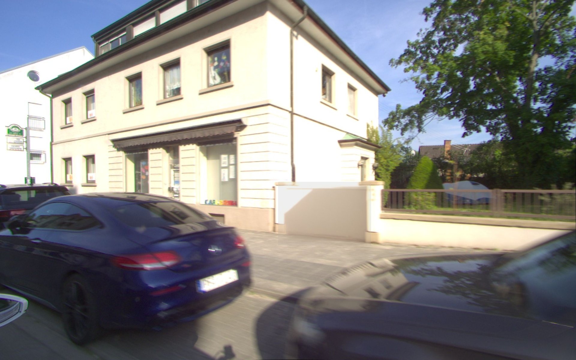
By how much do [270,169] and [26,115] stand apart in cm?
2647

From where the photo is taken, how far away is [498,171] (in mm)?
21670

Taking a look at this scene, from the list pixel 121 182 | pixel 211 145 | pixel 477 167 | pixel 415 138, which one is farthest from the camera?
pixel 477 167

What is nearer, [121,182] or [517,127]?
[121,182]

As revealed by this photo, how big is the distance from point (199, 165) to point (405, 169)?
17.0m

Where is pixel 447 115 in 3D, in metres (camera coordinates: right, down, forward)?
(9.32, -3.94, 17.27)

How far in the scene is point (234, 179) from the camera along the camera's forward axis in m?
10.4

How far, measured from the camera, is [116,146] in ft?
45.1

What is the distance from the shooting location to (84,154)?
1557 centimetres

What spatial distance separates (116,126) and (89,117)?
2965 millimetres

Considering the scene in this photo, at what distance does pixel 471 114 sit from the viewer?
57.0ft

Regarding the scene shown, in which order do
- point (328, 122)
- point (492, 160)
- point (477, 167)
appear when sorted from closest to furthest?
point (328, 122) < point (492, 160) < point (477, 167)

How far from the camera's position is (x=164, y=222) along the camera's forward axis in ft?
10.2

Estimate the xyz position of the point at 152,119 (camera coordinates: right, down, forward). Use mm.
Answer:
(-5587, -2613, 12154)

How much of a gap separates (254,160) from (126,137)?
24.4ft

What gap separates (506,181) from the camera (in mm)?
21884

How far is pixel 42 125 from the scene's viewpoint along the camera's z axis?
25.2 metres

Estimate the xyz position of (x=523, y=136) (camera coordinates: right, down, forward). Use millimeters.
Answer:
(12236, -2424, 15337)

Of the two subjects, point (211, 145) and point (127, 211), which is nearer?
point (127, 211)

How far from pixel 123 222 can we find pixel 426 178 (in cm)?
1404

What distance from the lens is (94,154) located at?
50.0 ft

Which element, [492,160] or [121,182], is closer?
[121,182]

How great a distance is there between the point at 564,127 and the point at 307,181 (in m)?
13.4
